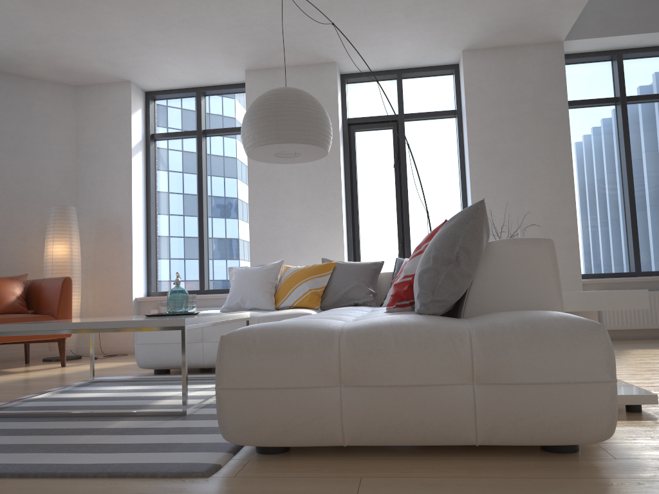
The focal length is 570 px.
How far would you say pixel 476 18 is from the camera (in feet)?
17.1

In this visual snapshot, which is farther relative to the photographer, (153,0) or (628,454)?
(153,0)

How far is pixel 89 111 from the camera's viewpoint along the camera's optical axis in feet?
20.9

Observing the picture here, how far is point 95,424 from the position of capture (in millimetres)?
2453

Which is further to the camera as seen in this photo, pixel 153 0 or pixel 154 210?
pixel 154 210

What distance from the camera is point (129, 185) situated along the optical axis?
6236 mm

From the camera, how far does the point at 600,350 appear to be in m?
1.71

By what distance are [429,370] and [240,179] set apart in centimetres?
511

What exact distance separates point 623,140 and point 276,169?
3.63m

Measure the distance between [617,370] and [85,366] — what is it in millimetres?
4151

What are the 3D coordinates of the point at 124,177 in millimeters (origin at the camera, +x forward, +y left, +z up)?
(6253, 2246, 765)

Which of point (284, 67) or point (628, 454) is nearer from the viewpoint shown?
point (628, 454)

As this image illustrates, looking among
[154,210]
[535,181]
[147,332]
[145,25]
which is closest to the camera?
[147,332]

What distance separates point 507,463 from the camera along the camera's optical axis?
5.60 ft

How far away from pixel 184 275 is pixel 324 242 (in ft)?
5.85

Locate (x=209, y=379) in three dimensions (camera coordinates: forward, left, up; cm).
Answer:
(366, 77, -85)

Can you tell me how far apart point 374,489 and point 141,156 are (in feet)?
18.7

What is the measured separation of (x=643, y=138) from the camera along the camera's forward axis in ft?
19.7

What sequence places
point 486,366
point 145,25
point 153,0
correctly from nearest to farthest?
point 486,366, point 153,0, point 145,25

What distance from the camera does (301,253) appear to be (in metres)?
5.92

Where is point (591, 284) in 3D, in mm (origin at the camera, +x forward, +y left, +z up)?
(5658, -2600, -373)

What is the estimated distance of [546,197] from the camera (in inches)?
222

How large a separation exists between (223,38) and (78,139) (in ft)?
7.12
